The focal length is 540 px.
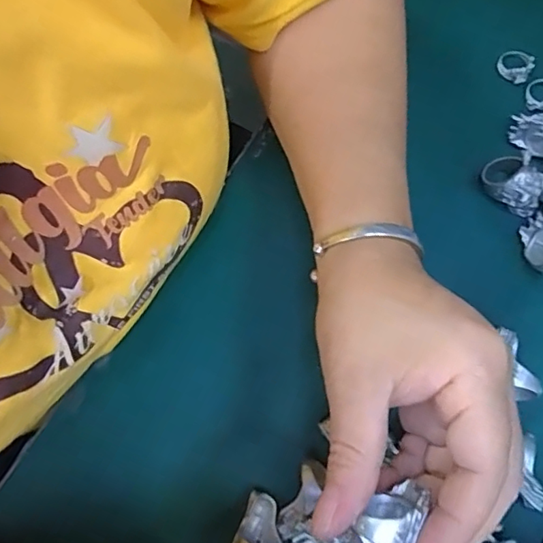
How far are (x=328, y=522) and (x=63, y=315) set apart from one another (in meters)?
0.140

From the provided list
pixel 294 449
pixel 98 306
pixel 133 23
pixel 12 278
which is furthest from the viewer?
pixel 294 449

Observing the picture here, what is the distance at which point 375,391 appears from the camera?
192 millimetres

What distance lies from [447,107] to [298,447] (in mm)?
226

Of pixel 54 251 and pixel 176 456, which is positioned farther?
pixel 176 456

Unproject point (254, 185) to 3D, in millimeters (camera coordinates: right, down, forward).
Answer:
(-10, -53, 327)

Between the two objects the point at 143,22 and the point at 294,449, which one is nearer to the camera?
the point at 143,22

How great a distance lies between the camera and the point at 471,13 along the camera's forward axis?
1.133 ft

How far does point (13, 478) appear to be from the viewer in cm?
30.0

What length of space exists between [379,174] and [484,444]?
121mm

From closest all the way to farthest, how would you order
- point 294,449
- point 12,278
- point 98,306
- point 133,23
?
point 133,23 < point 12,278 < point 98,306 < point 294,449

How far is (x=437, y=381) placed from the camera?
0.598 ft

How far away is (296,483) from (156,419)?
82 mm

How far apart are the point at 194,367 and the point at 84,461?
0.074 meters

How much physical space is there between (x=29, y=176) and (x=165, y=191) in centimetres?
5.6

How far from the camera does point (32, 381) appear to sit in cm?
24.5

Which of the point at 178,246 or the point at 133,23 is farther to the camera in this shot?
the point at 178,246

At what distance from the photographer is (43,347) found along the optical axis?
24.1 centimetres

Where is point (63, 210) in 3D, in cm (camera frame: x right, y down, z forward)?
(-8.3, -2.5, 22.0)

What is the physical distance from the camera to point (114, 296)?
256 mm

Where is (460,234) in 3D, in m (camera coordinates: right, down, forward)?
(0.112, -0.022, 0.308)

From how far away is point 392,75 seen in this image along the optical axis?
0.850ft

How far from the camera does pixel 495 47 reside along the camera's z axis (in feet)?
1.083
